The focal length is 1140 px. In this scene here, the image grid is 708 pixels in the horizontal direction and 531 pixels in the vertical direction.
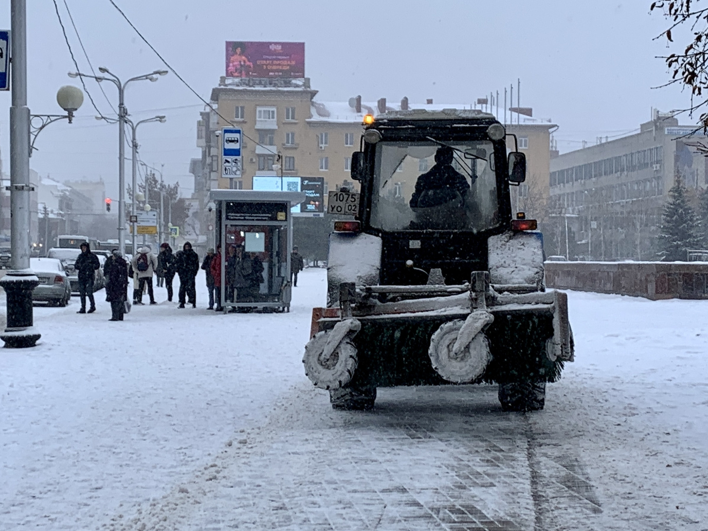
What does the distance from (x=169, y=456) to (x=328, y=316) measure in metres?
2.03

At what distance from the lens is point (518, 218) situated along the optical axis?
1098 centimetres

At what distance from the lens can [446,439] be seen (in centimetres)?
972

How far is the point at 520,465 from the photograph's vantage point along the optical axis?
27.8 ft

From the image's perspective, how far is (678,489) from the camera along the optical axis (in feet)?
25.0

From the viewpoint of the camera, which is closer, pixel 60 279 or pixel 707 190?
pixel 60 279

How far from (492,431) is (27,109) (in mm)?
10097

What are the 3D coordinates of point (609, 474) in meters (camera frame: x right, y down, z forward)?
(1.79, 1.47, 8.16)

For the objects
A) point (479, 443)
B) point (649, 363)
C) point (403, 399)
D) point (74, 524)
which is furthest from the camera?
point (649, 363)

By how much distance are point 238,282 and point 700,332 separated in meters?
13.3

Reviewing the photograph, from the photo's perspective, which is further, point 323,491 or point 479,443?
point 479,443

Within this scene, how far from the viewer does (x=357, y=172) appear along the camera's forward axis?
11.0 meters

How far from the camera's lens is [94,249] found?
69.2 m

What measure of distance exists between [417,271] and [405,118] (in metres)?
1.49

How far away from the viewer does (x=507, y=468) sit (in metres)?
8.34

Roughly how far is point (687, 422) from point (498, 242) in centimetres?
238

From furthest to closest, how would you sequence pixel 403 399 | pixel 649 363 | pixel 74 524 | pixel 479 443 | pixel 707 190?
1. pixel 707 190
2. pixel 649 363
3. pixel 403 399
4. pixel 479 443
5. pixel 74 524

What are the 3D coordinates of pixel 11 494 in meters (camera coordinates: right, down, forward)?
(-2.21, 1.47, 7.27)

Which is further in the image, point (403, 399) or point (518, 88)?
point (518, 88)

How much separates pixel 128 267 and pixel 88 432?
17.0 meters

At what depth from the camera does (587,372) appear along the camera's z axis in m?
15.2

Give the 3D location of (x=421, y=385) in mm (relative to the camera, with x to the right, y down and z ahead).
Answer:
(602, 1078, 10323)

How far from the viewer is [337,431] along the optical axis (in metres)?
10.2
